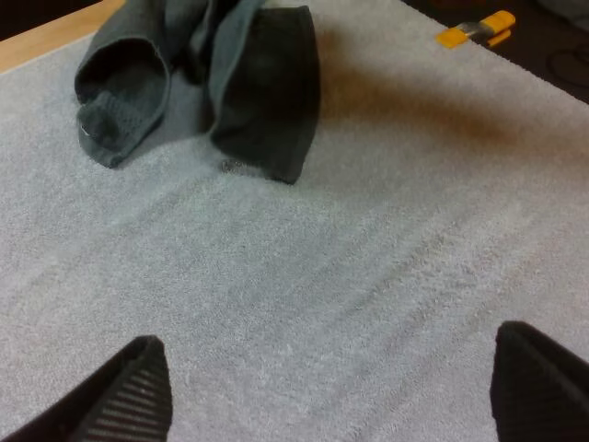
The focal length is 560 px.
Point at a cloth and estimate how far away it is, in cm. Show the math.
Pixel: (260, 71)
Opposite edges: (77, 74), (318, 95)
Apparent size = √((318 − 77)² + (95 − 74)²) = 242 px
Physical size ≈ 23.0 cm
Depth = focal length × physical size ÷ apparent size = 560 × 23.0 ÷ 242 = 53.2 cm
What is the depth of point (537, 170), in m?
0.548
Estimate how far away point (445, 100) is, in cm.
59.7
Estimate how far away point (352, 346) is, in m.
0.420
